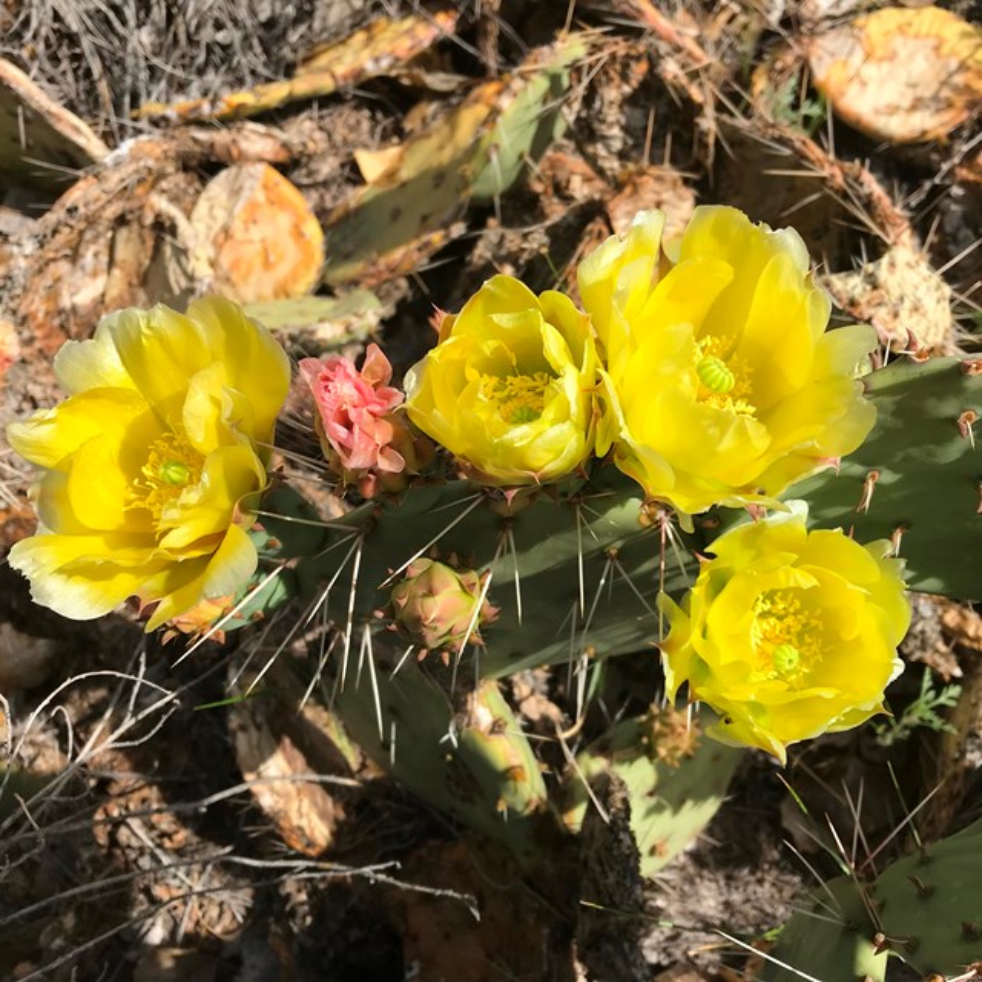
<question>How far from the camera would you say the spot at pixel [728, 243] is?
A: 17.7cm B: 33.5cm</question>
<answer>B</answer>
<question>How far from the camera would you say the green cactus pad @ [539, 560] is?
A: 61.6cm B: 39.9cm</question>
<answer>B</answer>
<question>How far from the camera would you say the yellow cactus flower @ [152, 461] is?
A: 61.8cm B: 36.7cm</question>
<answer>B</answer>
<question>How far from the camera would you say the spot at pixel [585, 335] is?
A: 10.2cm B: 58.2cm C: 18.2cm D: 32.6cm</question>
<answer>D</answer>
